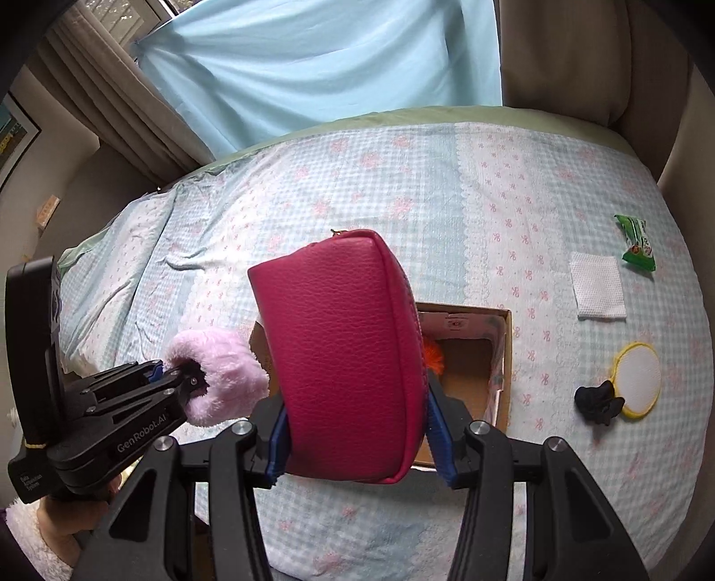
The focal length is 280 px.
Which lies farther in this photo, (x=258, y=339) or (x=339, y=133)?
(x=339, y=133)

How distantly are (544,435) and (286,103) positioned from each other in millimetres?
1231

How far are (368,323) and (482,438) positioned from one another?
0.05 m

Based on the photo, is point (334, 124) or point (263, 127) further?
point (263, 127)

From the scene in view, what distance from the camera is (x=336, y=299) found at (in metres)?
0.09

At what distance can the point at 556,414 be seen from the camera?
10.80 inches

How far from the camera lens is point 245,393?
0.452 feet

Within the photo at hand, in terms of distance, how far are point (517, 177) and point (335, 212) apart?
1.211 ft

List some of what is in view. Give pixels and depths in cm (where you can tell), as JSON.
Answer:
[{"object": "box", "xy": [503, 358], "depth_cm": 25.6}, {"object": "blue-and-pink checked cover", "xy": [401, 178], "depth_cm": 50.1}, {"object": "magenta leather pouch", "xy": [344, 352], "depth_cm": 9.0}, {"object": "black scrunchie", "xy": [597, 400]}, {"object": "white cloth square", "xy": [597, 286]}, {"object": "green snack packet", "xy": [636, 241]}]

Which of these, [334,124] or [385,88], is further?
[385,88]

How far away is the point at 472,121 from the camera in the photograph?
0.50m

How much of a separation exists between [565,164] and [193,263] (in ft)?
3.02

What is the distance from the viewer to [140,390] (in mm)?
111

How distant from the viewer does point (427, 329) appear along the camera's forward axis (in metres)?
0.34

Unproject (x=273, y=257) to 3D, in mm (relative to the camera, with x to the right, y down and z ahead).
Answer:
(-172, -98, 533)

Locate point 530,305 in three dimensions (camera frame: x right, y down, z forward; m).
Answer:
(0.251, -0.002, 0.343)

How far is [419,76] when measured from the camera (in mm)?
657

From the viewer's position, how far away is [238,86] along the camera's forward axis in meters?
0.74
